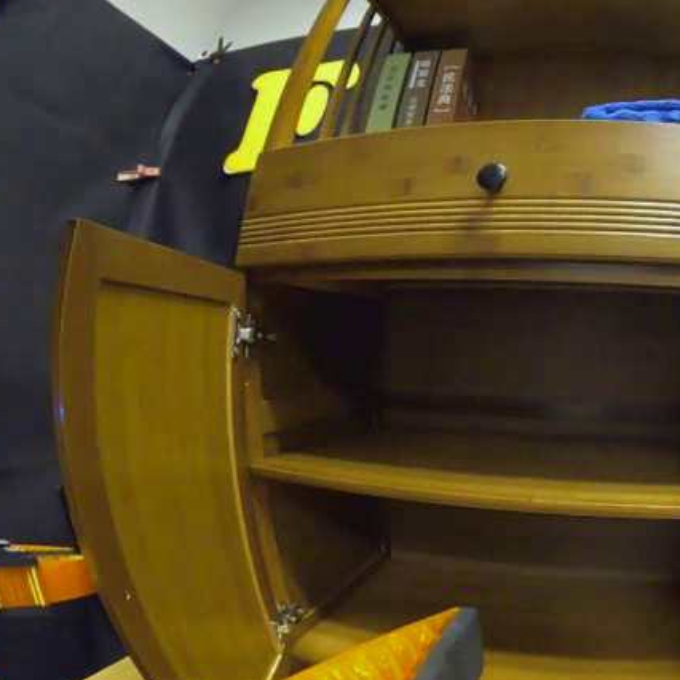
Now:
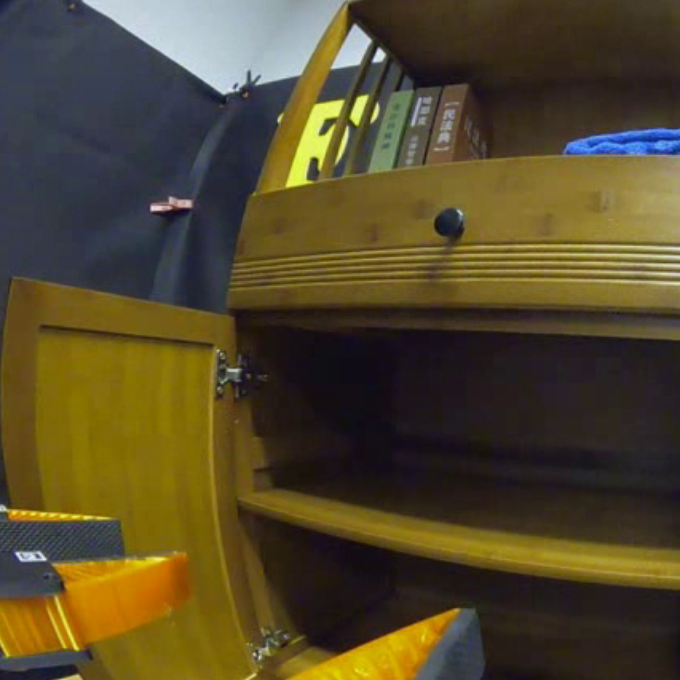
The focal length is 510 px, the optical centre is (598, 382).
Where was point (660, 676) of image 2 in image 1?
[671, 619]
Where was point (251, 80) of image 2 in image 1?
[222, 47]
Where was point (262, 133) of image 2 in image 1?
[237, 98]
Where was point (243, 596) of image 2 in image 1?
[260, 565]
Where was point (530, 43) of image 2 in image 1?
[527, 12]
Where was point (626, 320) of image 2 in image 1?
[660, 271]
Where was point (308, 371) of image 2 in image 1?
[311, 331]
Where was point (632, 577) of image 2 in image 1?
[669, 509]
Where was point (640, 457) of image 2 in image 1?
[632, 409]
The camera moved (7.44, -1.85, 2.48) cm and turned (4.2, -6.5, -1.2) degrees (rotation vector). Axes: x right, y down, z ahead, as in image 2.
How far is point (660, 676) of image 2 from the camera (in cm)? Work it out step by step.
Same point in image 1: (671, 619)
Lens distortion: too large to triangulate
Depth by eye ≈ 58.2 cm
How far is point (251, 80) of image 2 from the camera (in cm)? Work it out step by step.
Same point in image 1: (222, 47)
Lens distortion: too large to triangulate
Depth by eye ≈ 81.3 cm
